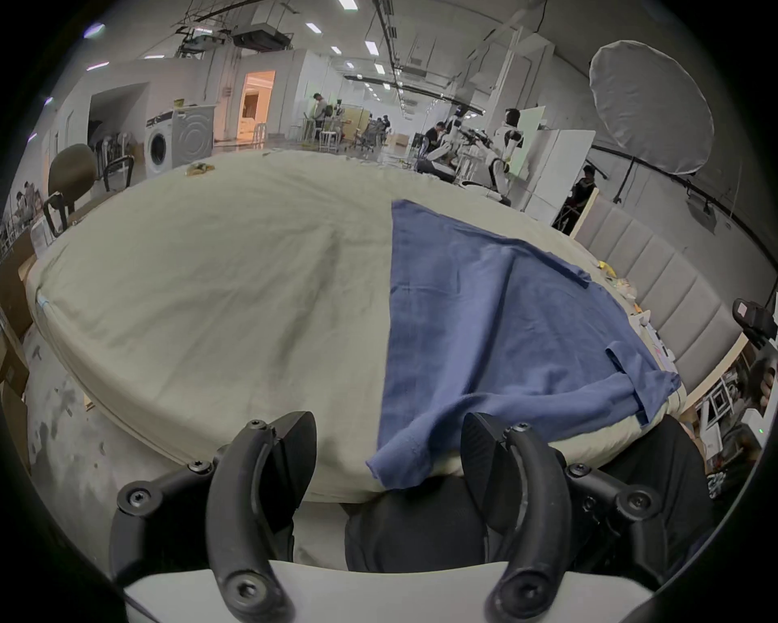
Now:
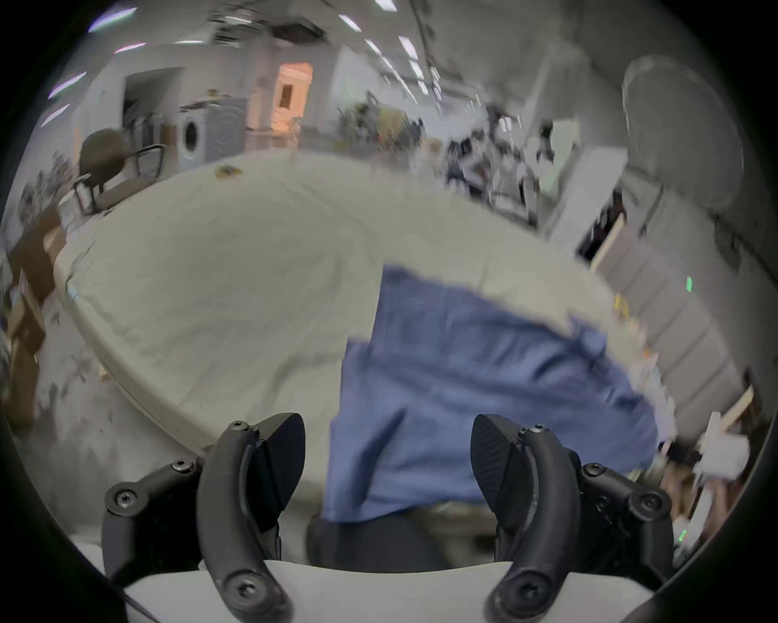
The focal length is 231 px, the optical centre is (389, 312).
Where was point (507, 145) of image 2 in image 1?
[475, 132]
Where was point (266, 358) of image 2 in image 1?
[262, 331]
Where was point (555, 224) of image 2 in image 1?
[528, 204]
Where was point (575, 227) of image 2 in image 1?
[548, 205]
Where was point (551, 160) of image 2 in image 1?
[519, 144]
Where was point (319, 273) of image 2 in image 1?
[312, 242]
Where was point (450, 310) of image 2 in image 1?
[458, 270]
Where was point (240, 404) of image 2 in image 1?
[235, 390]
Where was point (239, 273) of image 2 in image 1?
[222, 250]
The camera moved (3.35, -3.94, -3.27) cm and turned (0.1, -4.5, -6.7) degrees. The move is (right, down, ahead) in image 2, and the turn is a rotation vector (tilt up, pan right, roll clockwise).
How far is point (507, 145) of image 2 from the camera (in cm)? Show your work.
Match in image 1: (475, 132)
Lens distortion: too large to triangulate
Depth ≈ 221.4 cm
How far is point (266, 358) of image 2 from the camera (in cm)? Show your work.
Match in image 1: (262, 331)
Lens distortion: too large to triangulate
Depth ≈ 19.5 cm
